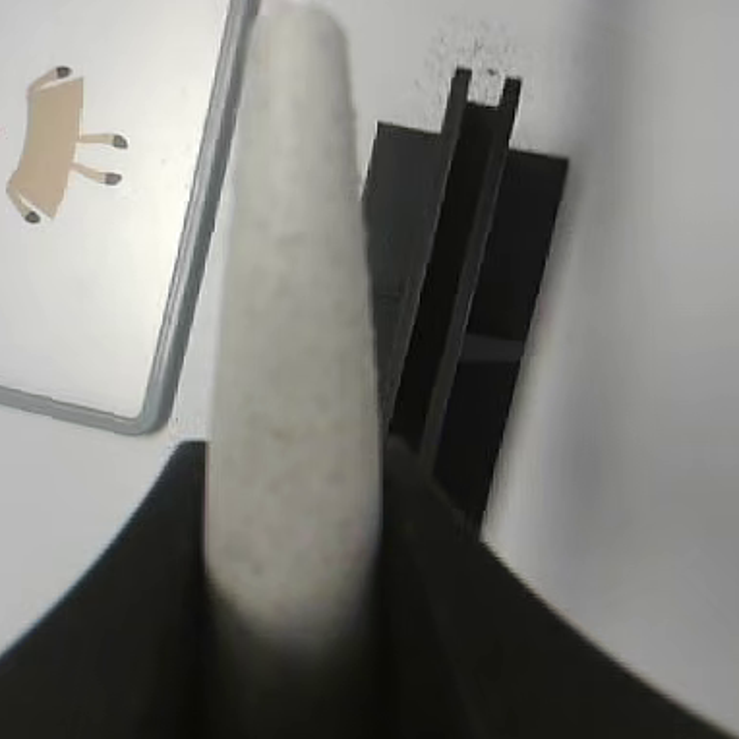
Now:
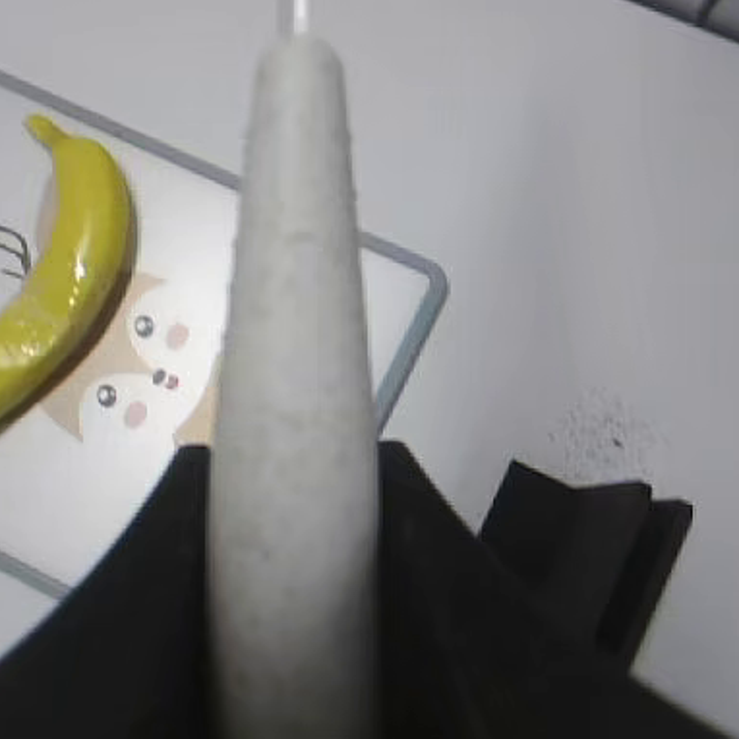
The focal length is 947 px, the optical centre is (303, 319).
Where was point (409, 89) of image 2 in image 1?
out of view
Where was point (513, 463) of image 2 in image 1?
[379, 125]
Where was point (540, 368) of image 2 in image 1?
[391, 8]
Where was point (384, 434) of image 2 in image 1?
[234, 130]
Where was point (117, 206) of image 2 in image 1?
out of view
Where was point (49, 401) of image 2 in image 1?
out of view
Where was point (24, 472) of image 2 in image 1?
out of view
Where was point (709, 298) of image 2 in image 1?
out of view
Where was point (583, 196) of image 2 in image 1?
out of view
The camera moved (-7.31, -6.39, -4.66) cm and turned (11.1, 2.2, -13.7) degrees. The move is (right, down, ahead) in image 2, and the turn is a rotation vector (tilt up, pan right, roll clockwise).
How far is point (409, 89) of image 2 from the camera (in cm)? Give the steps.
Match in image 1: out of view, so can't triangulate
Depth by eye ≈ 49.0 cm
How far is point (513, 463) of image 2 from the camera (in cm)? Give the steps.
Match in image 1: (379, 125)
Lens distortion: small
Corrected for the turn = (379, 125) rotated by (-11.1, -2.2, 13.7) degrees = (363, 328)
Parallax in x = 363 - 513 = -150 px
Pixels from centre = 363 - 303 = 60 px
Depth = (focal length × move right - pixels from centre × move ahead) / parallax = (947 × (-7.31) - 60 × (-4.66)) / (-150) = (-6922.57 - (-279.6)) / (-150) = -6642.97 / (-150) = 44.3 cm
